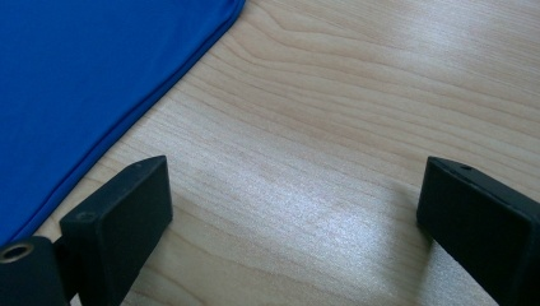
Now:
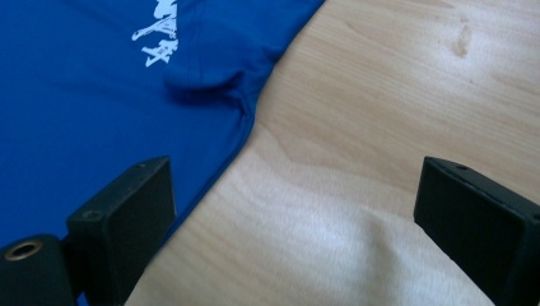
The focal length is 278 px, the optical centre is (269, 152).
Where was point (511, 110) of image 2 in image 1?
out of view
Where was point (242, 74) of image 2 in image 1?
out of view
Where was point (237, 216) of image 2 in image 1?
[236, 71]
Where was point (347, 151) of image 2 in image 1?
[336, 21]
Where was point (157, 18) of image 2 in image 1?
out of view
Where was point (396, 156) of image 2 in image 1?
[382, 23]
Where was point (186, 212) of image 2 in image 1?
[185, 69]
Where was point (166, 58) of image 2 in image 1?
out of view
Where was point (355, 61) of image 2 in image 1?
out of view
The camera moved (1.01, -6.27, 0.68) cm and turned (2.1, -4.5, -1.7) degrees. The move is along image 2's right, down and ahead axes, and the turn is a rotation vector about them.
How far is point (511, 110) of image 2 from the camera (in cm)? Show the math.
Same point in image 1: out of view, so can't triangulate
Estimated depth ≈ 14.6 cm
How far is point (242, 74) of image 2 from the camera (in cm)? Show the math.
Same point in image 1: out of view, so can't triangulate
Estimated depth ≈ 15.4 cm
